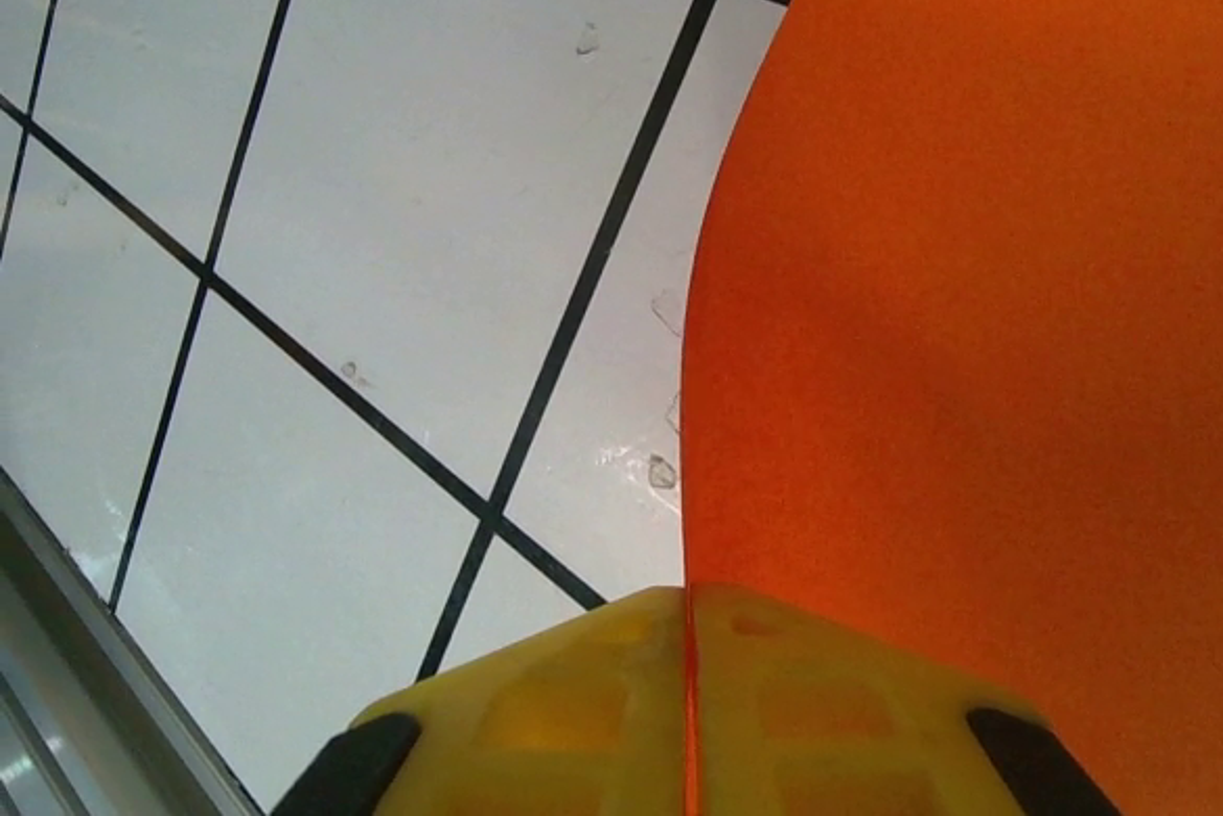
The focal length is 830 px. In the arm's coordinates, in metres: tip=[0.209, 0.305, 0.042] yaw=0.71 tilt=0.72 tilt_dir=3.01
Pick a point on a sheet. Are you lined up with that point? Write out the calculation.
Sheet: at (1046, 337)
Where the gripper would land, going straight down: (797, 564)
Gap right in the picture ≈ 0.034 m
Gap up in the picture ≈ 0.032 m
Picture right, in the arm's axes = (cos(yaw), sin(yaw)) = (cos(0.71), sin(0.71)) = (0.758, 0.652)
Picture up, in the arm's axes = (-sin(yaw), cos(yaw)) = (-0.652, 0.758)
Move = gap right × picture right + gap up × picture up = 0.034 × (0.758, 0.652) + 0.032 × (-0.652, 0.758) = (0.005, 0.046) m
Target = tip + move = (0.209, 0.305) + (0.005, 0.046) = (0.214, 0.351) m
Distance to move = √(0.005² + 0.046²) = 0.046 m
Lined up (within 0.02 m)? 0.046 ≥ 0.02, so no
